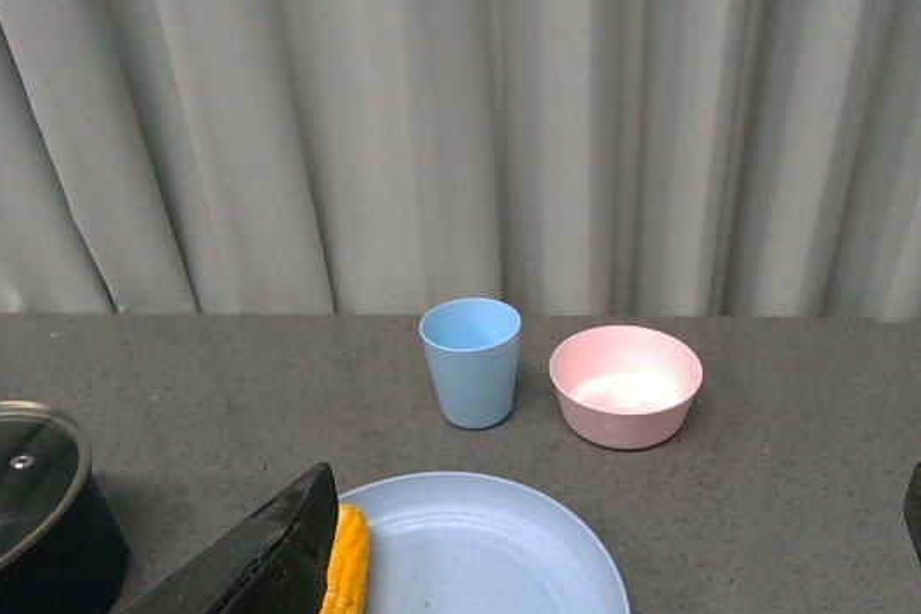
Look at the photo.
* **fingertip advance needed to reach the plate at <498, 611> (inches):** 7.3
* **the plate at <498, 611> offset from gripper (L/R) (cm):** left by 3.9
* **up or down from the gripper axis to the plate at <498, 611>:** down
